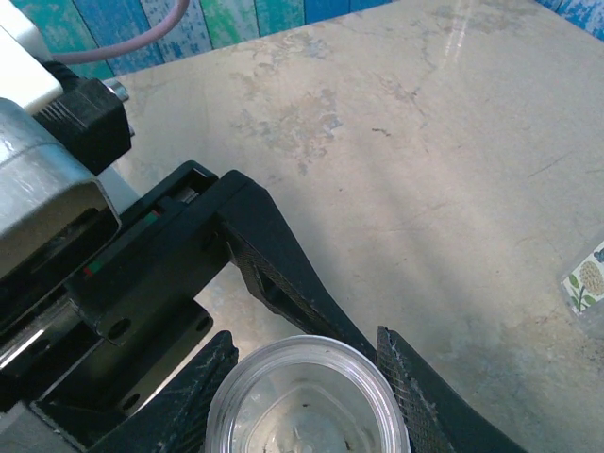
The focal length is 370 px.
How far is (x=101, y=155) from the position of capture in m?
0.085

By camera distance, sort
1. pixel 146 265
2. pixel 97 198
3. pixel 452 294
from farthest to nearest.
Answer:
1. pixel 452 294
2. pixel 146 265
3. pixel 97 198

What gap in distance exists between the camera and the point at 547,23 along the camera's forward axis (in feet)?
1.673

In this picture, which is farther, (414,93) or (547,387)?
(414,93)

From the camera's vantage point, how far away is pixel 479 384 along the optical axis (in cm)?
26.1

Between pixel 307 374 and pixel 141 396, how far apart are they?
93 millimetres

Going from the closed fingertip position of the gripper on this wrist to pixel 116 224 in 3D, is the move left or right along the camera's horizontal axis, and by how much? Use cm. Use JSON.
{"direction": "left", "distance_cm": 4.8}

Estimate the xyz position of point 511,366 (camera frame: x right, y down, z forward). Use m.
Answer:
(0.152, 0.103, 0.266)

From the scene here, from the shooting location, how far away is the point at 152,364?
5.62 inches

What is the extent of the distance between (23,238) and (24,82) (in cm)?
3.3

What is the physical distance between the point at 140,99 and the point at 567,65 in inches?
21.44

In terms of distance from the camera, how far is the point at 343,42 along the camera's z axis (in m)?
0.521

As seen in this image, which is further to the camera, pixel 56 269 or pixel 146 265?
pixel 146 265

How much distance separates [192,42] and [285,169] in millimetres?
337

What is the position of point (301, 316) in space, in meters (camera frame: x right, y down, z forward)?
(0.000, 0.032, 0.127)

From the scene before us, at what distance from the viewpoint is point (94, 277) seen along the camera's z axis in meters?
0.114

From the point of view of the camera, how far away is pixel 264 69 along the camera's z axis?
498 mm

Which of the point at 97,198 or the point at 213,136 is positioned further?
the point at 213,136

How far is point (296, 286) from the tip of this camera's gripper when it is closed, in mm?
30

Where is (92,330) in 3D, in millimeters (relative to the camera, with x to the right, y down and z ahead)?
(-63, 32, 110)

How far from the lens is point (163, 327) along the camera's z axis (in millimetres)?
146

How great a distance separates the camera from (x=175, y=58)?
0.592 meters

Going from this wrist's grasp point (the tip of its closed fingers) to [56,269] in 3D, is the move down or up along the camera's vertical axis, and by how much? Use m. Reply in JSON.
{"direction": "up", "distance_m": 0.022}

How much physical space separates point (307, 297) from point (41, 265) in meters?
0.074

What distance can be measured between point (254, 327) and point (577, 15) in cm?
60.8

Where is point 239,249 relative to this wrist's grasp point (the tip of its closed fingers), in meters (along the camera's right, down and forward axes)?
(-0.024, -0.023, 0.039)

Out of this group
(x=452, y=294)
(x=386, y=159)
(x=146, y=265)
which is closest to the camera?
(x=146, y=265)
